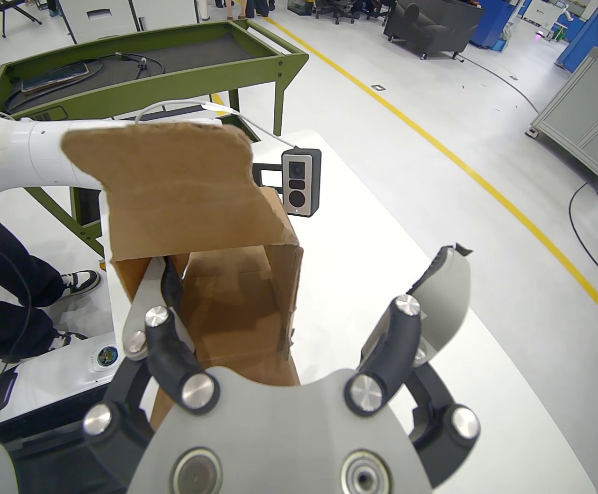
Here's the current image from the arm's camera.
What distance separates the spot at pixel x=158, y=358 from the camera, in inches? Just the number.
2.7
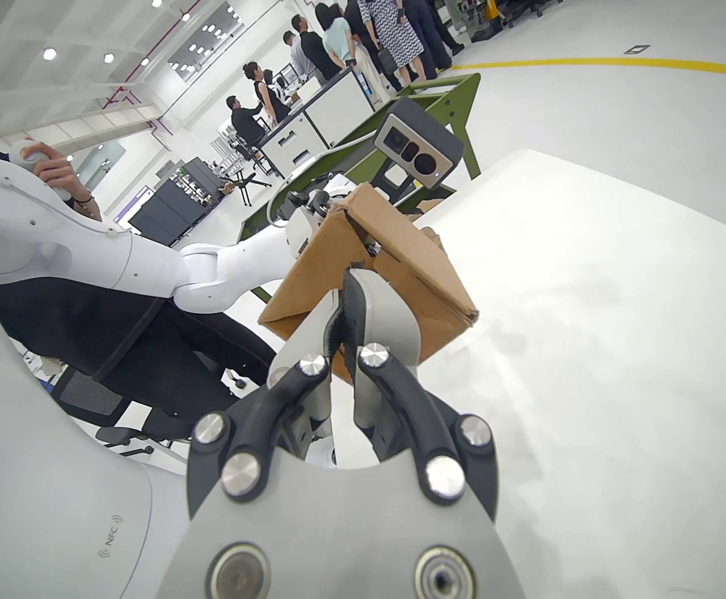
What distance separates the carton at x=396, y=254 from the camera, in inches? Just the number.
4.8
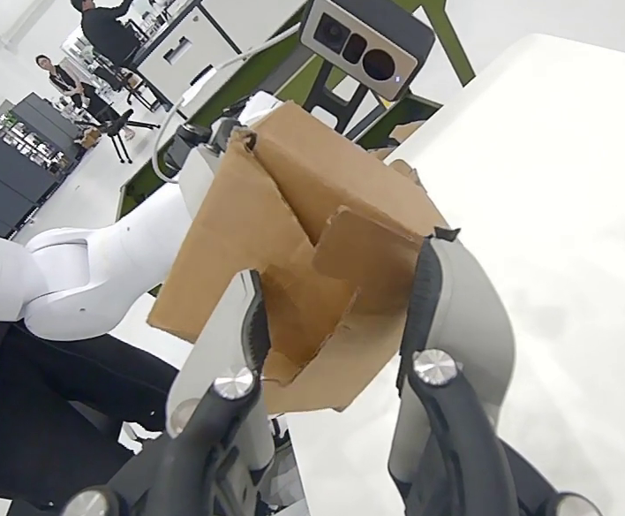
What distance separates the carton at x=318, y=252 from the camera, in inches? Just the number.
5.3
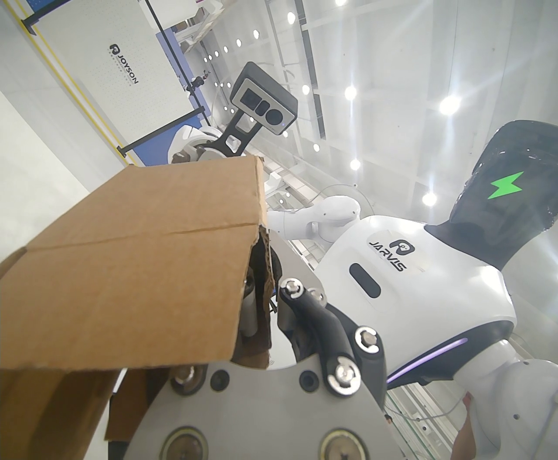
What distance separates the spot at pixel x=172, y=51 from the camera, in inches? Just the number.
85.9
